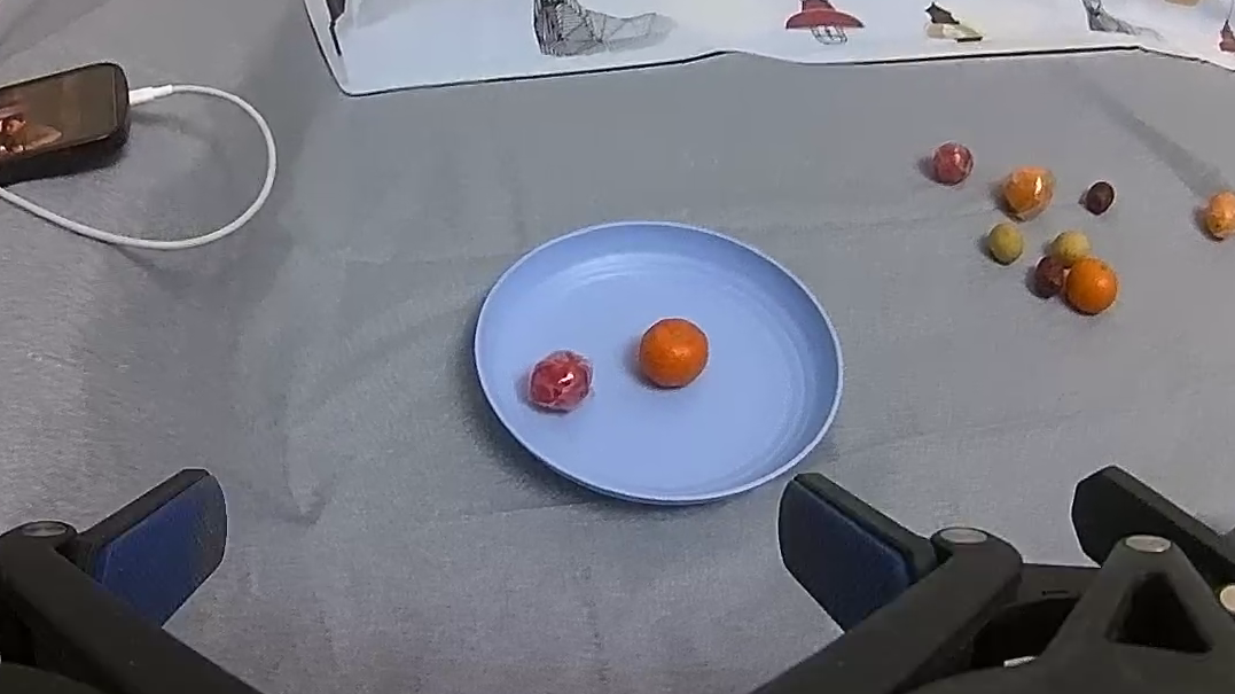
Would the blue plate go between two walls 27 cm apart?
yes
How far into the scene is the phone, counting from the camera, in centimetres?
35.5 cm
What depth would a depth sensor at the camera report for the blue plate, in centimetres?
43.0 cm
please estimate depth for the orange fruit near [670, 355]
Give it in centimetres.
44.1 cm
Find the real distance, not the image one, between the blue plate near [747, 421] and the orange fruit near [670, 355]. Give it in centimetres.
5.4 cm
